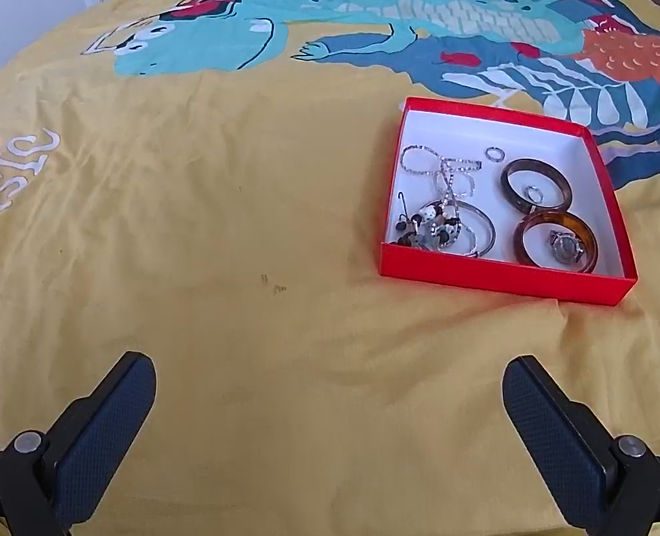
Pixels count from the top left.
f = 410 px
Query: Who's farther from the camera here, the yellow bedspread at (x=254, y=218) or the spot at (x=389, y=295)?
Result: The yellow bedspread at (x=254, y=218)
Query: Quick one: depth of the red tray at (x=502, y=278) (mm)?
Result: 273 millimeters
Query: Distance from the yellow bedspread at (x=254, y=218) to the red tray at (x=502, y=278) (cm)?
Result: 20.7 centimeters
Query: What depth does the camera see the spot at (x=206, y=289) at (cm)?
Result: 29.9 centimeters
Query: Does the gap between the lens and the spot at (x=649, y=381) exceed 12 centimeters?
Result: Yes
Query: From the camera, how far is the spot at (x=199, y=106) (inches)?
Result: 18.2 inches
